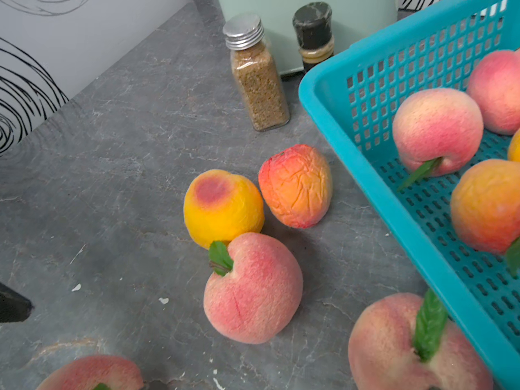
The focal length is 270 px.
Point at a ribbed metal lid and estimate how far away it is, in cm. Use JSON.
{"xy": [244, 31], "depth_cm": 27.7}
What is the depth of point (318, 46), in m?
0.293
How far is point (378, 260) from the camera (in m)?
0.252
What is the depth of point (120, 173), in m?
0.394
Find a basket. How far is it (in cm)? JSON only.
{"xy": [415, 30], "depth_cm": 23.8}
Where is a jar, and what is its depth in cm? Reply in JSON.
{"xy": [260, 81], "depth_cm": 31.1}
